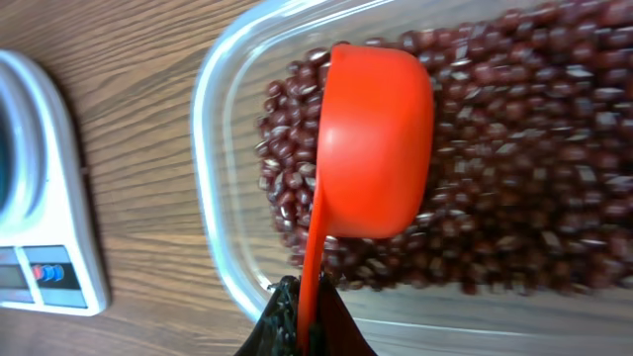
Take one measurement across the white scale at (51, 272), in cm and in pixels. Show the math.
True size ~ 18.6 cm
Opposite edges: (54, 87), (54, 311)
Apparent size = 311 - 87 = 224 px
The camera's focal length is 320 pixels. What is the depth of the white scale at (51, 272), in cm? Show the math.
Depth = focal length * true size / apparent size = 320 * 18.6 / 224 = 26.6 cm
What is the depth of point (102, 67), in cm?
23.6
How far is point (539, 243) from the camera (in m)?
0.10
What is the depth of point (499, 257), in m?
0.11
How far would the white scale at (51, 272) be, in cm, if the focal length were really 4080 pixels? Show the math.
Depth = focal length * true size / apparent size = 4080 * 18.6 / 224 = 338.8 cm
